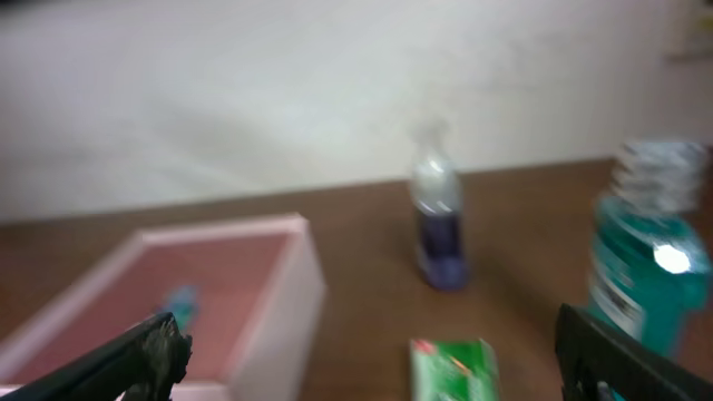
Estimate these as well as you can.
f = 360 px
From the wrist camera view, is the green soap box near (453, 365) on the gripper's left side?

no

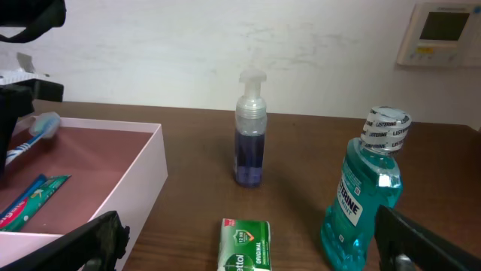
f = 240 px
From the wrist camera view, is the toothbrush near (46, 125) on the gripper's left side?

yes

